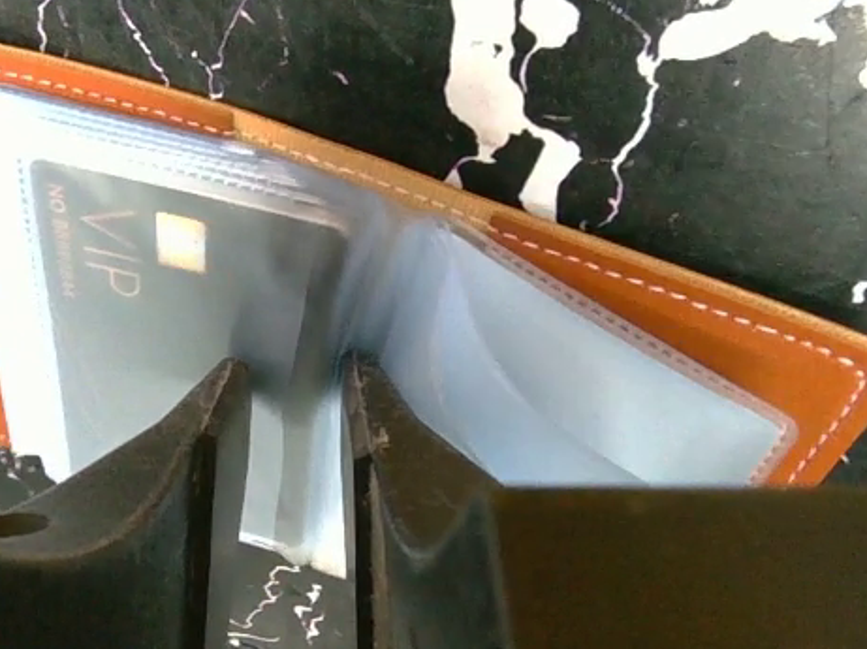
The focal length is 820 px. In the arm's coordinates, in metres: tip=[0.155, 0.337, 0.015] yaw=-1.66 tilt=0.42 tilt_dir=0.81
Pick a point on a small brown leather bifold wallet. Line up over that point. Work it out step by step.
Small brown leather bifold wallet: at (175, 236)
Where the gripper would land: (291, 373)
Error right in the image ~ -0.020 m
Error up in the image ~ 0.025 m
Image right, in the arm's axes = (cos(yaw), sin(yaw)) = (cos(-1.66), sin(-1.66)) = (-0.089, -0.996)
Image up, in the arm's axes = (-sin(yaw), cos(yaw)) = (0.996, -0.089)
Move = error right * image right + error up * image up = -0.020 * (-0.089, -0.996) + 0.025 * (0.996, -0.089) = (0.027, 0.018) m
Target = tip + move = (0.155, 0.337) + (0.027, 0.018) = (0.182, 0.355) m
Distance to move = sqrt(0.027**2 + 0.018**2) = 0.032 m
Lined up before moving (within 0.02 m)? 0.032 >= 0.02, so no
